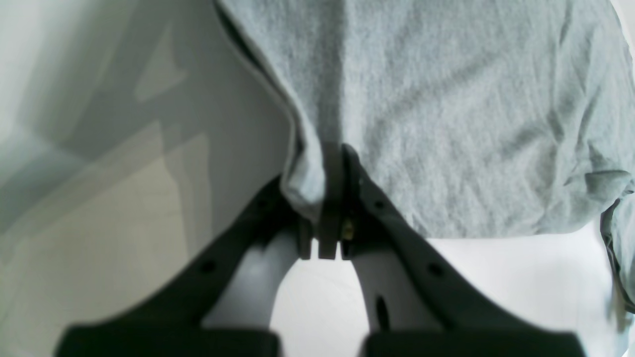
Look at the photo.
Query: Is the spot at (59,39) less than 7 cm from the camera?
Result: nope
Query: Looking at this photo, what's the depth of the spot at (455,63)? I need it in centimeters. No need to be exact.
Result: approx. 18 cm
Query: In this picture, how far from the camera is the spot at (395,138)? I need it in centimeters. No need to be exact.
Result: approx. 15 cm
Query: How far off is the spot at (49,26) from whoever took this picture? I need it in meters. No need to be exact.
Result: approx. 0.09 m
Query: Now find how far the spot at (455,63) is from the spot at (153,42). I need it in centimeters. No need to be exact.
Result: approx. 18 cm
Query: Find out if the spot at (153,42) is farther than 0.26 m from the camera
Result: nope
